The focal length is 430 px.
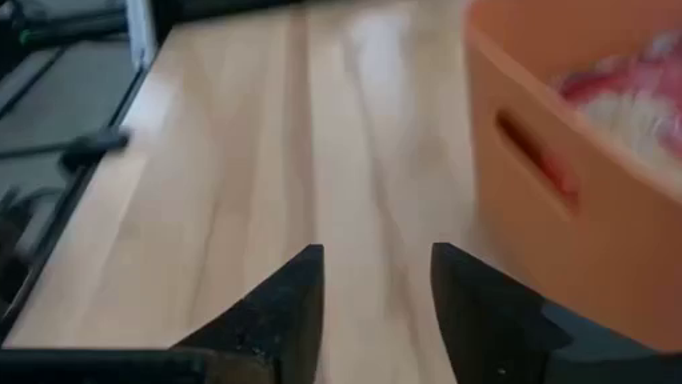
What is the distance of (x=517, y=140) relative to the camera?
0.183m

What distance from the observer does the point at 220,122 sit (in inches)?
14.82

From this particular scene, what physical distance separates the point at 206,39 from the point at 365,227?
0.367m

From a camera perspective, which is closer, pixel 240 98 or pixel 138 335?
pixel 138 335

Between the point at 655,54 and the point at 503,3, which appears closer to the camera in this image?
the point at 503,3

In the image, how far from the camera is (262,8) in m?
0.559

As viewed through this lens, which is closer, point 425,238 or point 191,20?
point 425,238

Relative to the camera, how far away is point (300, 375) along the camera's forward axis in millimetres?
74

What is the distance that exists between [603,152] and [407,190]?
0.523ft

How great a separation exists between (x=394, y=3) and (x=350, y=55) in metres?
0.132

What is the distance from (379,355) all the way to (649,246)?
0.123 metres

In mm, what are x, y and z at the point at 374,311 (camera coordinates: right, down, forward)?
(17, 61, 224)

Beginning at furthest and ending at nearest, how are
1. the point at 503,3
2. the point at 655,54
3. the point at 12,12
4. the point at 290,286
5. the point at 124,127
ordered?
the point at 12,12, the point at 124,127, the point at 655,54, the point at 503,3, the point at 290,286

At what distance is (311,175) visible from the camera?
12.18 inches

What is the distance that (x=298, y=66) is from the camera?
43.5cm

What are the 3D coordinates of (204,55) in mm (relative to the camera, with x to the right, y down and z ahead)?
(-154, -155, 483)

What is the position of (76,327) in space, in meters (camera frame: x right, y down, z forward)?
(-0.149, 0.076, 0.240)

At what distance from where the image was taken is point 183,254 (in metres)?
0.270

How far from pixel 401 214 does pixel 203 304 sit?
0.128m

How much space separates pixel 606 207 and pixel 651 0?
0.157 meters

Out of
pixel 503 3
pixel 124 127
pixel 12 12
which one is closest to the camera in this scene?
pixel 503 3

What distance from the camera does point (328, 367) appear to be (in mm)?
206

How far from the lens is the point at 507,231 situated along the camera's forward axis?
229mm
